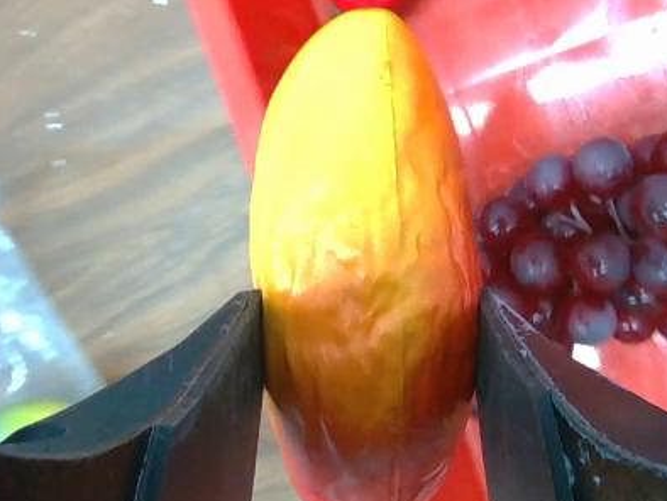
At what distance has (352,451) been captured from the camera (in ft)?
0.42

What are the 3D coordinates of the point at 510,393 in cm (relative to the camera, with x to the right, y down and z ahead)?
(2.7, 2.2, 10.1)

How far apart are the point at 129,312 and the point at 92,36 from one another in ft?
0.48

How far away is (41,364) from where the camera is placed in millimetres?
399

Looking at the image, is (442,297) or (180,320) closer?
(442,297)

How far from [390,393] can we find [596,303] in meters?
0.13

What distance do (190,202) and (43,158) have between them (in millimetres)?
95

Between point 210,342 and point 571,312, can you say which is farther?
point 571,312

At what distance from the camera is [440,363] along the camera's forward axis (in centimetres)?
12.7

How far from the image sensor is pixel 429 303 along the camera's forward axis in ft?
0.40

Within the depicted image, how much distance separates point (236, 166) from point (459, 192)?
0.21 metres

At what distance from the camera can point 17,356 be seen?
0.40m

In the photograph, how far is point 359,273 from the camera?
0.12 metres

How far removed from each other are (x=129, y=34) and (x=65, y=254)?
126 mm

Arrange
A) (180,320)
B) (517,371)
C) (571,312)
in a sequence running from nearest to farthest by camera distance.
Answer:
(517,371), (571,312), (180,320)

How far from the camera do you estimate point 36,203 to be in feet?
1.24

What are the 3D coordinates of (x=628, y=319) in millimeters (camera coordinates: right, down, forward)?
(104, 24, 228)

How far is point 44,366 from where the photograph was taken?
39.8 cm

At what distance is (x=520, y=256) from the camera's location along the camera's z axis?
0.23 meters

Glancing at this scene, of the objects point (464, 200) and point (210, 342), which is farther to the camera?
point (464, 200)

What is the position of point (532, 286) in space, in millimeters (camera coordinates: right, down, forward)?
(70, 13, 231)

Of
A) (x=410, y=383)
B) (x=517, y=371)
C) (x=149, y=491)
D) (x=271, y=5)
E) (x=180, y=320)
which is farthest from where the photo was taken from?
(x=180, y=320)

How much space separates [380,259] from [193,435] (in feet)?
0.16
